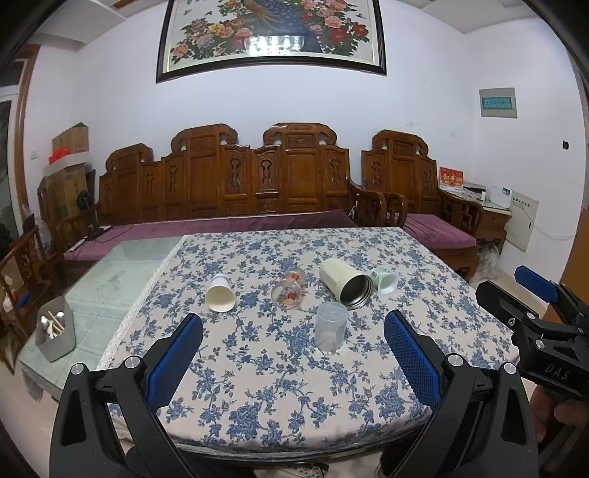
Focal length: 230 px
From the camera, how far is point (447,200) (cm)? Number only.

146.5

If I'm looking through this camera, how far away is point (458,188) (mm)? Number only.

1567

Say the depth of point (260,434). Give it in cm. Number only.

24.4

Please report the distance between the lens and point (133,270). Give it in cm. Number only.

65.3

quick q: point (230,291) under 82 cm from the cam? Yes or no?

Yes

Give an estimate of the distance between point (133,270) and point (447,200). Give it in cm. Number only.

201.9

